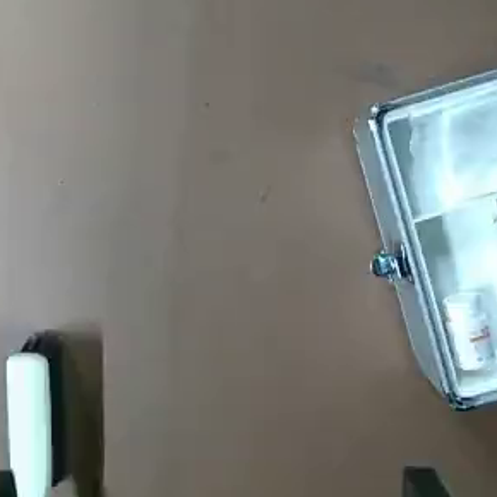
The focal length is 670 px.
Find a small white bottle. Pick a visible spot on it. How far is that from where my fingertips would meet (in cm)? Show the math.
Where the fingertips would meet: at (216, 475), depth ~ 15.6 cm
Small white bottle: at (468, 326), depth ~ 52.0 cm
Ahead = object depth - fingertip depth = 52.0 - 15.6 = 36.4 cm
Right of the fingertips ~ 17.8 cm
Down from the fingertips ~ 1.1 cm
Straight-line distance = sqrt(ahead**2 + right**2 + down**2) = sqrt(36.4**2 + 17.8**2 + 1.1**2) = 40.5 cm
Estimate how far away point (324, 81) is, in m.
0.61
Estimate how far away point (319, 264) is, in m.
0.63
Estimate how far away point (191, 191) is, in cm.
62.6
